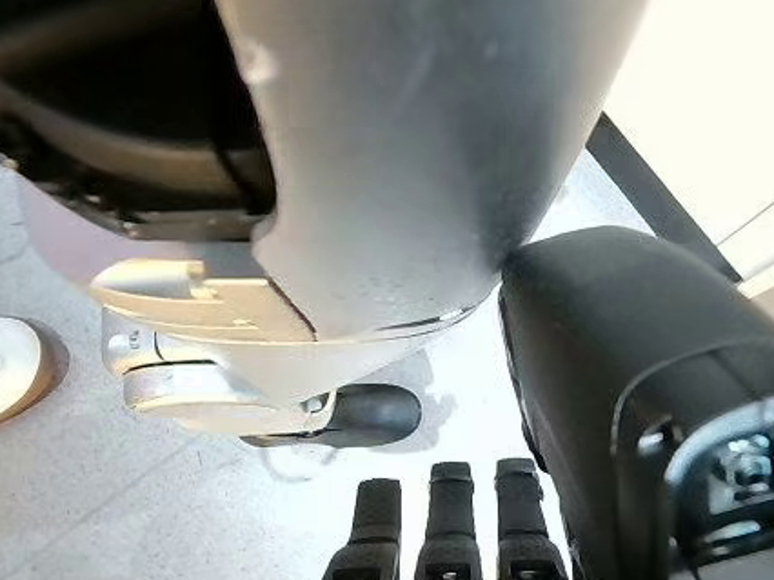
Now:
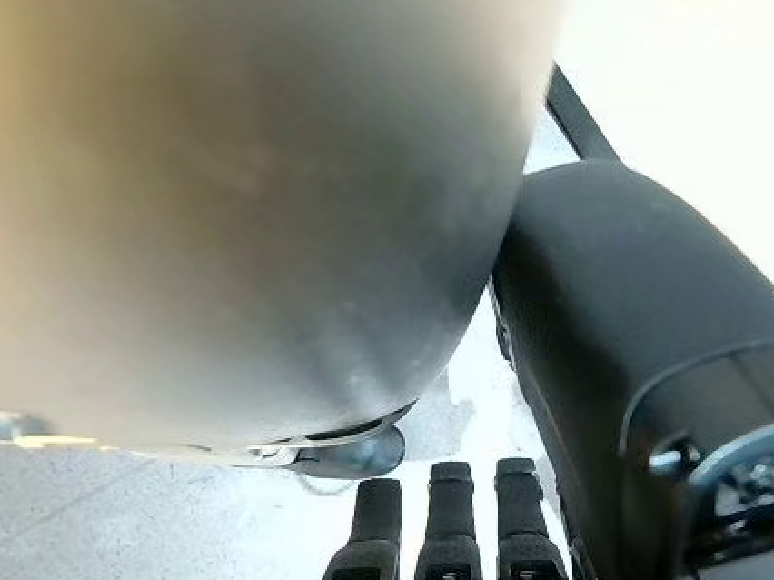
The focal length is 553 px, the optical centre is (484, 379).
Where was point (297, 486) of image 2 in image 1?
[323, 458]
